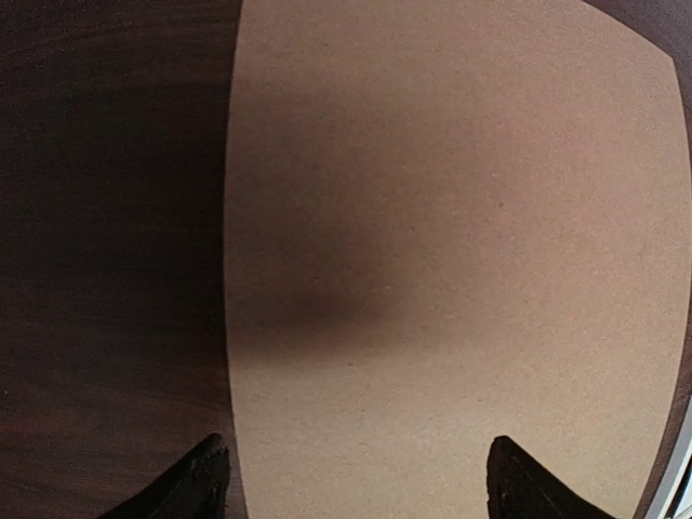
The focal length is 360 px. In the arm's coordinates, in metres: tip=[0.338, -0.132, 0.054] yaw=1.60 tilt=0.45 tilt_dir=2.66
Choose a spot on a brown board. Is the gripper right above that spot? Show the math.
Brown board: pixel (454, 216)
Where the gripper would land: (332, 400)
Gap right in the image ≈ 0.049 m
Gap up in the image ≈ 0.073 m
Image right, in the arm's axes = (cos(yaw), sin(yaw)) = (cos(1.60), sin(1.60)) = (-0.029, 1.000)
Image up, in the arm's axes = (-sin(yaw), cos(yaw)) = (-1.000, -0.029)
Move = gap right × image right + gap up × image up = 0.049 × (-0.029, 1.000) + 0.073 × (-1.000, -0.029) = (-0.074, 0.047) m
Target = tip + move = (0.338, -0.132) + (-0.074, 0.047) = (0.264, -0.085) m
Length of the move = √((-0.074)² + 0.047²) = 0.088 m
Lined up (within 0.02 m)? 0.088 ≥ 0.02, so no
